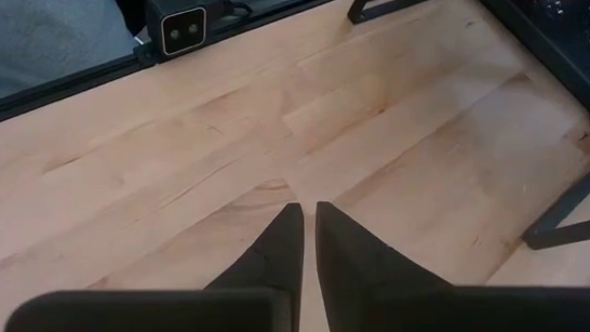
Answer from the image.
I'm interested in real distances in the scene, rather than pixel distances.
the spot at pixel <513, 151> to the spot at pixel <428, 212> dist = 14.8 cm
the spot at pixel <28, 187> distance from the spot at pixel <226, 254> = 15.5 cm
the spot at pixel <131, 151> depth estimate = 28.4 cm
